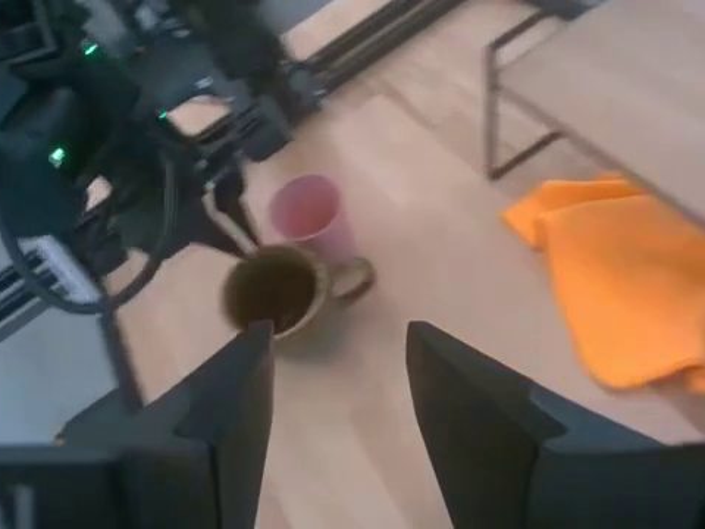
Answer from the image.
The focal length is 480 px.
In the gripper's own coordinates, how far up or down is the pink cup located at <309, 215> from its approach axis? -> 3.0 inches down
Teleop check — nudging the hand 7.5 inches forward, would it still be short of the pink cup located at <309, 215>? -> Yes
